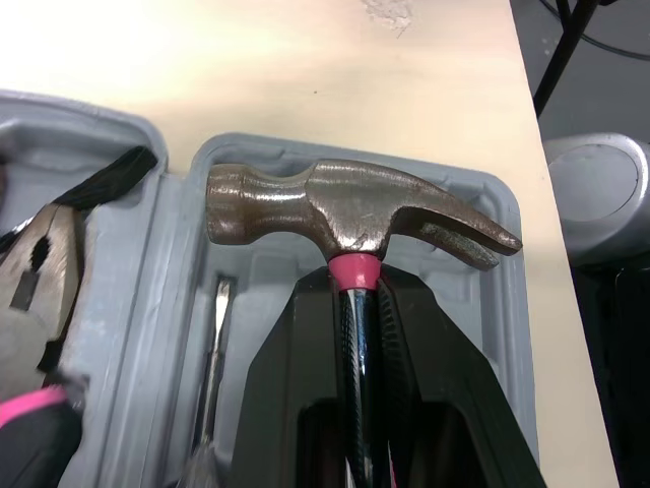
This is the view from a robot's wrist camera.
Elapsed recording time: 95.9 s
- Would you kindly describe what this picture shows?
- The picture shows a claw hammer with a worn metal head and a pink collar at a black gripper, above an open grey tool case that rests on a pale tabletop and holds other hand tools.
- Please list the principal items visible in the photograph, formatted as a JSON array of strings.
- ["hammer", "pliers", "screwdriver-like tool with a metal shaft", "grey plastic tool case", "pale tabletop", "black gripper"]
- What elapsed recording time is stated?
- 95.9 seconds
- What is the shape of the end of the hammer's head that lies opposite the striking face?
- It is a curved claw that splits into two tapering prongs.
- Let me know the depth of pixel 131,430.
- approx. 4.7 inches
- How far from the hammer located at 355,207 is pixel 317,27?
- approx. 5.2 inches
